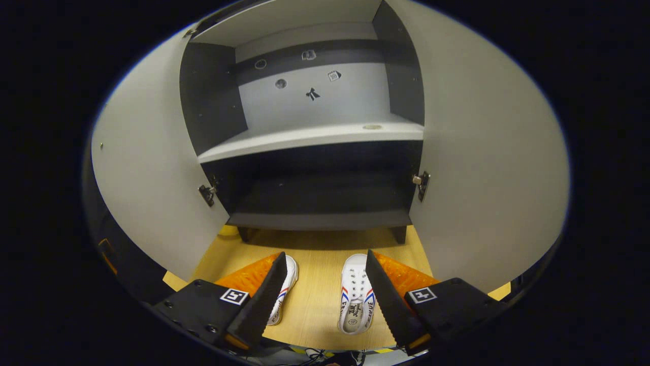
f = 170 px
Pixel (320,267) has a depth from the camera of 36 centimeters.
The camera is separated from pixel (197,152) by 28 centimeters.
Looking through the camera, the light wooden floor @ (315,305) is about 27 centimeters away.
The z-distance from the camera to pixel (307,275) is 34 centimeters.
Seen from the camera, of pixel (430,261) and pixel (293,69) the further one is pixel (293,69).
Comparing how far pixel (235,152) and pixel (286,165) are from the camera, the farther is pixel (286,165).
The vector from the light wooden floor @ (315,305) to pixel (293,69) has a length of 73 centimeters.
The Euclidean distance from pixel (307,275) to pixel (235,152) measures 35 centimeters.
